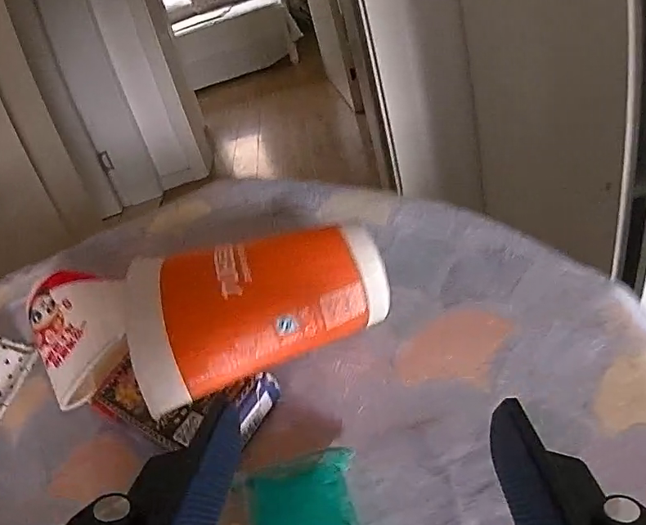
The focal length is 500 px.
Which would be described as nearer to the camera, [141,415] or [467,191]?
[141,415]

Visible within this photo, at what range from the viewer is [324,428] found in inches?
8.55

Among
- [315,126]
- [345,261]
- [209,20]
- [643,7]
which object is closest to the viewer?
[345,261]

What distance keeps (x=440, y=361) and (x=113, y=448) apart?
173mm

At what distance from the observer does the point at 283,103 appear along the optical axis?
2.936 meters

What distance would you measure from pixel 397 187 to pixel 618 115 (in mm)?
683

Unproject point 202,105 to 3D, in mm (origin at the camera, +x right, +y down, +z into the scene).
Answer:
(-852, -1091, 3334)

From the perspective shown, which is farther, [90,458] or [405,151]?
[405,151]

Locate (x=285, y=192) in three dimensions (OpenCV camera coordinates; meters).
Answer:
(-0.027, -0.051, 0.364)

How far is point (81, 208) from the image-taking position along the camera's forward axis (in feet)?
4.042

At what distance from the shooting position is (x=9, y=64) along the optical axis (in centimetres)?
94.3

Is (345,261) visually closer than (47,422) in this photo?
Yes

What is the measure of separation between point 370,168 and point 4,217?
1436 mm

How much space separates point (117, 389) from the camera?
0.241 m

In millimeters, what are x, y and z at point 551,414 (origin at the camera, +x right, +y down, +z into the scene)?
(95, 63, 189)

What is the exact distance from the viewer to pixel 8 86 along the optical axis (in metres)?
0.931

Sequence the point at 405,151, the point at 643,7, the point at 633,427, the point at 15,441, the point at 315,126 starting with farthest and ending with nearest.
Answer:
the point at 315,126, the point at 405,151, the point at 643,7, the point at 15,441, the point at 633,427

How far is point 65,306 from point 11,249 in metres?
0.772

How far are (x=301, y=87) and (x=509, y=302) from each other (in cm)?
305.7

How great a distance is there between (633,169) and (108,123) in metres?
2.200

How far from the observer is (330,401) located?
227mm

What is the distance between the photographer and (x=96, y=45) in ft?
6.284

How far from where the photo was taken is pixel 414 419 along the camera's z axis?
0.208m
